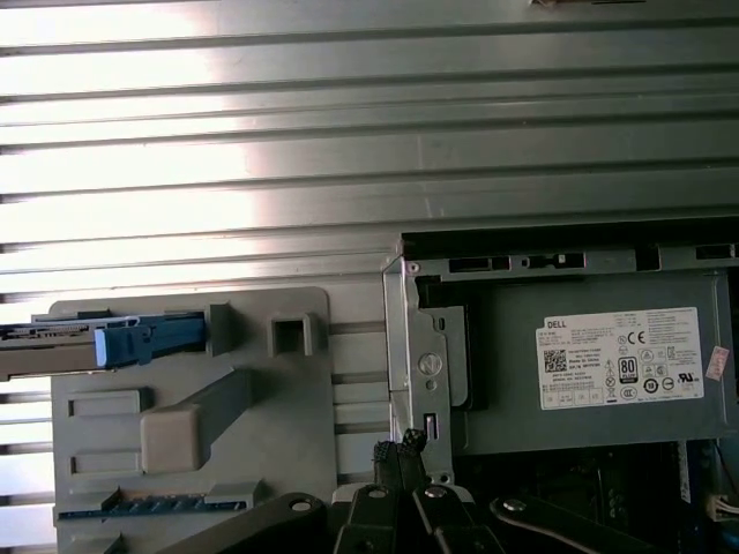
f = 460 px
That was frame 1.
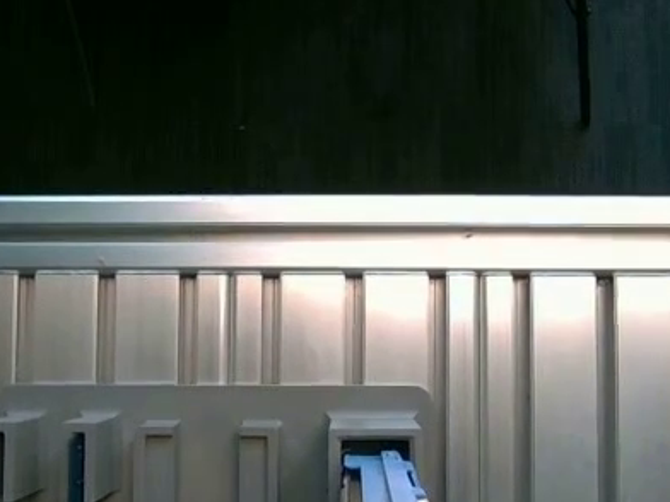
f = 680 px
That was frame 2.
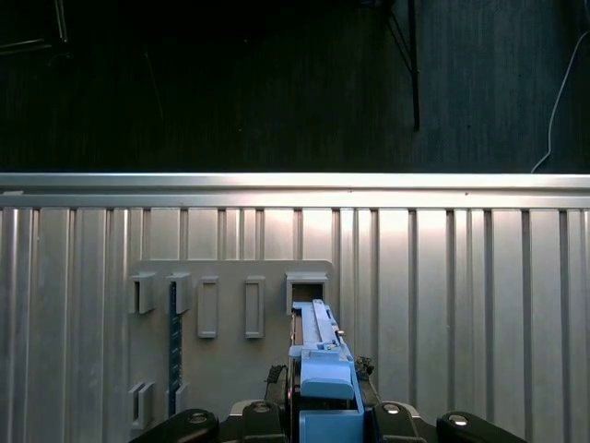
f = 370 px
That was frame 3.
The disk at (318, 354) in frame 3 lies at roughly 5 in from the camera.
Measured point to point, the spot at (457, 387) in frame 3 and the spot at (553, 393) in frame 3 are 4 in apart.
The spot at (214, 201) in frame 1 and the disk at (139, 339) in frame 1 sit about 7 in from each other.
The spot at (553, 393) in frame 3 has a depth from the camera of 14 in.
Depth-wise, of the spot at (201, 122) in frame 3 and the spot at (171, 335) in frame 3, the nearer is the spot at (171, 335) in frame 3.
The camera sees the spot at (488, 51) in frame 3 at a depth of 46 in.
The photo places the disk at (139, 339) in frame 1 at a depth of 9 in.
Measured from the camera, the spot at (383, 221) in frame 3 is 15 in away.
